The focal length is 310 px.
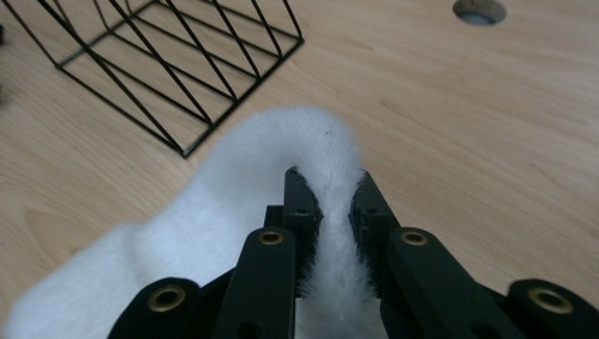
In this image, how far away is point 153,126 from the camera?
0.26 m

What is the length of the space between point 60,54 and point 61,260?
230mm

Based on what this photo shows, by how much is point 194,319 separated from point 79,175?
0.24 meters

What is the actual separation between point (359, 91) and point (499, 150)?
0.12 meters

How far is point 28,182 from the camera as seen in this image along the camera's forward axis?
24.1 centimetres

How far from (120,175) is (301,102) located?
15.5cm

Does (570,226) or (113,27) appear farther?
(113,27)

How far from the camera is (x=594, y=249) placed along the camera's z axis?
0.19 metres

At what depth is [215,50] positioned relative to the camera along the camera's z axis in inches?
11.87

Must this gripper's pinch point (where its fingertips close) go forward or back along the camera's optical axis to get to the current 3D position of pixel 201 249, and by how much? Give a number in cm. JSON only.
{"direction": "forward", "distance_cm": 8.1}

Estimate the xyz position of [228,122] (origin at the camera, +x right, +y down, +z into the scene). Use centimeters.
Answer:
(-5.9, -3.9, 25.4)

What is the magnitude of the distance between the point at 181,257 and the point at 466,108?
0.786 ft

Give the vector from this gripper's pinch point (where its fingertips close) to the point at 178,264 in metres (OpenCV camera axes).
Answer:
(-0.085, 0.054, 0.080)

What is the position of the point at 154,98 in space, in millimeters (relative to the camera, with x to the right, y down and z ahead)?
(-130, -64, 275)

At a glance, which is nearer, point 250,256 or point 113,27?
point 250,256

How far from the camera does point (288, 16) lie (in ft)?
1.05

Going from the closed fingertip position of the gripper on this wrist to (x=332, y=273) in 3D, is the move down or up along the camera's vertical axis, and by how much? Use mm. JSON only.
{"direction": "down", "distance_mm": 21}

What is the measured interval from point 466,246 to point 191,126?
0.22m

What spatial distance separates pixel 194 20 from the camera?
327mm

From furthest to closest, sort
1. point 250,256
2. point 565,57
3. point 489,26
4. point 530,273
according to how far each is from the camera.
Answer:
1. point 489,26
2. point 565,57
3. point 530,273
4. point 250,256

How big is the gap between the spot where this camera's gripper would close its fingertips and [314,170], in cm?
0.7

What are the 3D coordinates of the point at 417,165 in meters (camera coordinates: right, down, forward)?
(0.086, -0.002, 0.223)

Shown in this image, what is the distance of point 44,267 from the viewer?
8.06 inches

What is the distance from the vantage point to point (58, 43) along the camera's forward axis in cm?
32.7

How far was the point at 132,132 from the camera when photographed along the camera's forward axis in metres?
0.26

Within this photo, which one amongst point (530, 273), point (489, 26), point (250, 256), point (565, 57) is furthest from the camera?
point (489, 26)

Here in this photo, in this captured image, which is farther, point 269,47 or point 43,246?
point 269,47
